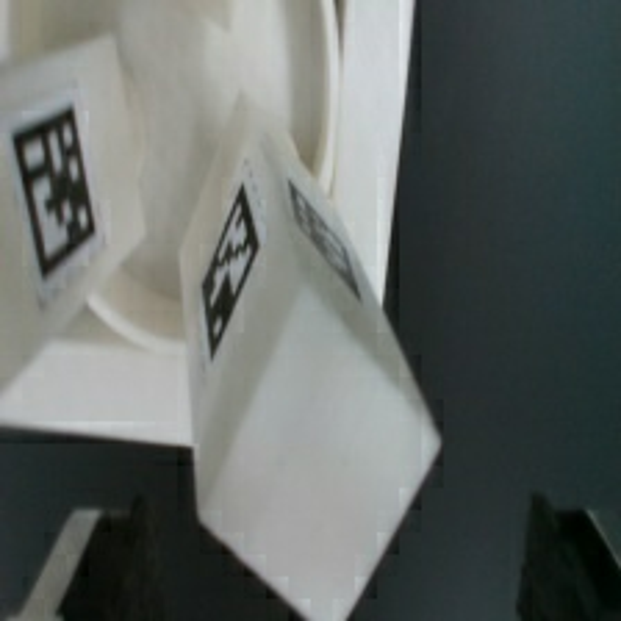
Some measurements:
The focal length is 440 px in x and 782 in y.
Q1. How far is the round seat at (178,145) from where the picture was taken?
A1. Approx. 0.156 metres.

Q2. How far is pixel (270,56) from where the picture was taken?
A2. Approx. 0.152 metres.

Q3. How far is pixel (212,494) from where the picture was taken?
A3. Approx. 0.086 metres.

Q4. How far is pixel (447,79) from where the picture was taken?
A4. Approx. 0.167 metres.

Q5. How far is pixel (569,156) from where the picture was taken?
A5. Approx. 0.177 metres.

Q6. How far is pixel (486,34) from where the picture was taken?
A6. Approx. 0.164 metres.

